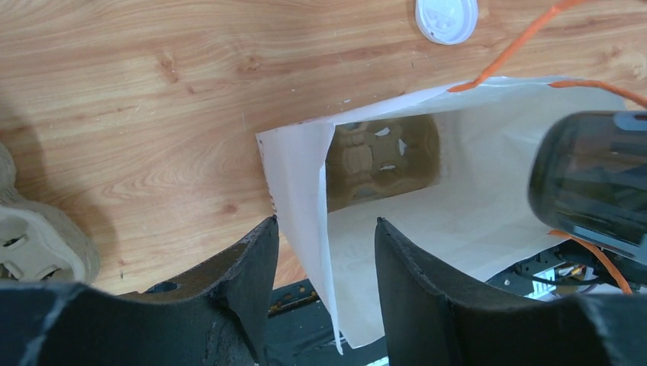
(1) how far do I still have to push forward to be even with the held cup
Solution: 1.3 centimeters.
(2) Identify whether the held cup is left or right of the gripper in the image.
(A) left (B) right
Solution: (B)
